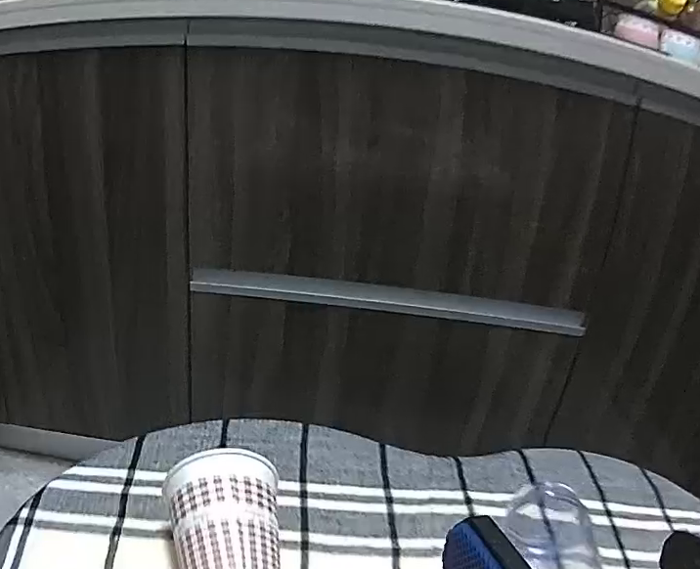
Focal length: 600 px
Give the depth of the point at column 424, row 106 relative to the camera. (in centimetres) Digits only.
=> 73.1
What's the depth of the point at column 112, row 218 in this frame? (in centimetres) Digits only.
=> 78.4
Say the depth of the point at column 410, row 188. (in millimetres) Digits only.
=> 779
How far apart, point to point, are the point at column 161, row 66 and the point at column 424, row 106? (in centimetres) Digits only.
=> 33.0
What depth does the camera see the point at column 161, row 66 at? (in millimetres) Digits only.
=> 697
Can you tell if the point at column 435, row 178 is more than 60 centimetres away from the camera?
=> yes
